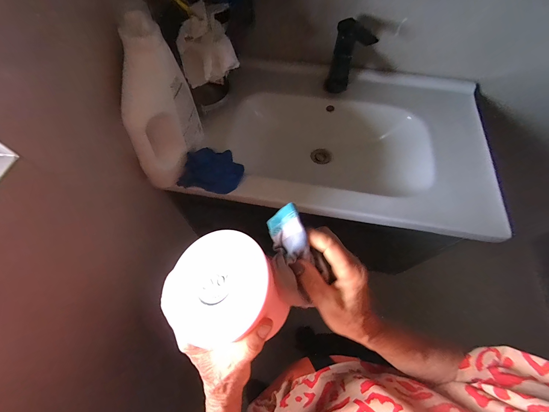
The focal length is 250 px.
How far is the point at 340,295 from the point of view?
0.242 meters

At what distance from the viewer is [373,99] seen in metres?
0.751

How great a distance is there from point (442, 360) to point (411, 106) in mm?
667

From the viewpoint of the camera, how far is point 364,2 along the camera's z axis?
58.4cm

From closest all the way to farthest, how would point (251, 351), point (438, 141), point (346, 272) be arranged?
point (251, 351), point (346, 272), point (438, 141)

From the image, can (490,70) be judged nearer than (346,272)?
No

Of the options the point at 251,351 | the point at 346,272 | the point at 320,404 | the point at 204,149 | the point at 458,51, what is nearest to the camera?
the point at 251,351

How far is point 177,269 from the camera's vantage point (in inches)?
9.90

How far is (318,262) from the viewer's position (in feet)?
0.835

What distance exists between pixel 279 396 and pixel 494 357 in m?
0.283

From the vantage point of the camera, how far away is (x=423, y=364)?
0.283m

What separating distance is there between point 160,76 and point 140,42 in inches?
2.00

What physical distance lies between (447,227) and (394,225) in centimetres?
11.1

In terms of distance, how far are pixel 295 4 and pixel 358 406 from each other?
0.796 m

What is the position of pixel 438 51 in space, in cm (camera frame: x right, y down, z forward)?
(54.8, -51.6, 82.7)

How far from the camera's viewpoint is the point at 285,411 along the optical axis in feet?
1.142

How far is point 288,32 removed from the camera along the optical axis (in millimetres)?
675

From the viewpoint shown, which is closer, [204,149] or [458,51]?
[204,149]

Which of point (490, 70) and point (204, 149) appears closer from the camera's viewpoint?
point (204, 149)

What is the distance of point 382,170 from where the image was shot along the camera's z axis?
0.690m

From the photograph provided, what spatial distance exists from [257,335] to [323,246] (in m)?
0.098

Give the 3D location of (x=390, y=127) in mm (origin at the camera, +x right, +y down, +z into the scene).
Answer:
(322, -218, 688)

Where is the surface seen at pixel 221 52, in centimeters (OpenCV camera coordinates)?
(-10.2, -29.5, 47.7)
